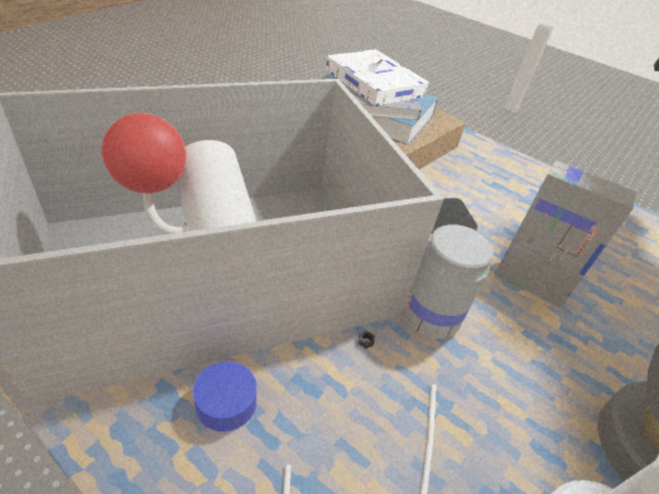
How far off is the box seen at (564, 232) from whoever took this picture?
Answer: 526 mm, roughly.
how much behind the mug seen at (207, 191) is the spot at (67, 147)
Answer: I'd say 68 mm.
Where along the depth axis is the spot at (338, 315), counting from the camera?
Answer: Estimated at 490 mm.
